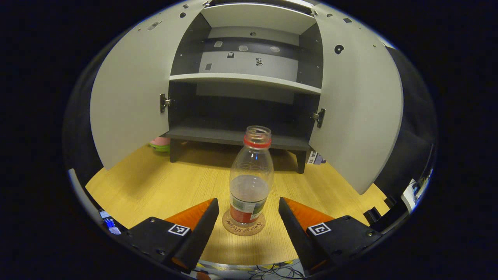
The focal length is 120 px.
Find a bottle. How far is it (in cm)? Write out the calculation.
Location: (251, 172)
Edges: (230, 174), (273, 174)
Size in pixels = 273 - 230 = 43 px
Physical size ≈ 5.2 cm
Distance from the camera = focal length · physical size / size in pixels = 120 · 5.2 / 43 = 14.5 cm
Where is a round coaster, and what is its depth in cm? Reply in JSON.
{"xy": [246, 230], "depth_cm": 19.0}
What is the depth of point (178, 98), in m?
0.352
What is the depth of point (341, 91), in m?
0.212
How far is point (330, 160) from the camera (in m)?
0.250
